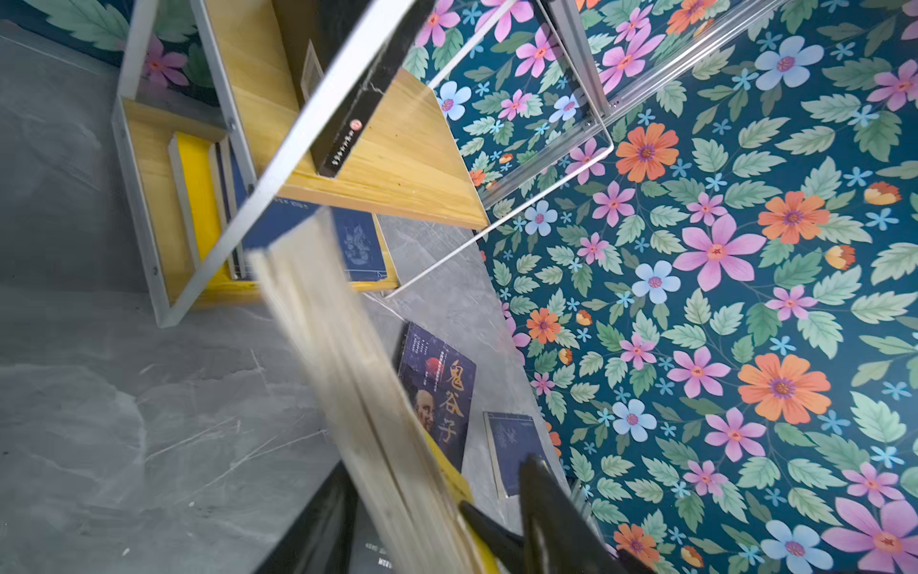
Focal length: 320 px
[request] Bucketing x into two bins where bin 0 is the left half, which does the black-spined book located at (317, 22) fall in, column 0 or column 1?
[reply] column 0
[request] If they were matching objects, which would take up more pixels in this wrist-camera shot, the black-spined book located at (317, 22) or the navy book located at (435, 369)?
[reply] the black-spined book
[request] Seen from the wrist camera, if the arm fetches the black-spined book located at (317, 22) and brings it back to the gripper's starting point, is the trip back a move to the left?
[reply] no
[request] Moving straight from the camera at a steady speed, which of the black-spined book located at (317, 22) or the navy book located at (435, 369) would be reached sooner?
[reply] the black-spined book
